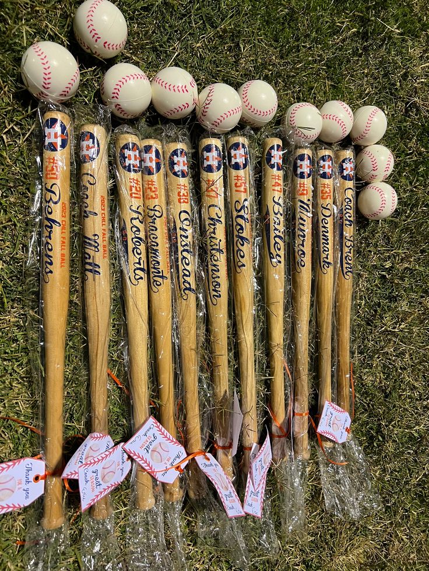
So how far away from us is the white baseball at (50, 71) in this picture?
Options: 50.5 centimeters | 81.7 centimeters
50.5 centimeters
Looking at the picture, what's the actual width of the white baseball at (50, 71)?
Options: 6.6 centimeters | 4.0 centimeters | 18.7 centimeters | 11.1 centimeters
6.6 centimeters
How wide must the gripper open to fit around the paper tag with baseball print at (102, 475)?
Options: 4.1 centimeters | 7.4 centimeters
4.1 centimeters
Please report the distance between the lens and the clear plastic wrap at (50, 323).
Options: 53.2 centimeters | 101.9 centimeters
53.2 centimeters
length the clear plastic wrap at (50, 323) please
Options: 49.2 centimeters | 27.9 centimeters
49.2 centimeters
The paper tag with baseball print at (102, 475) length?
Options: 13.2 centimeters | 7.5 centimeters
7.5 centimeters
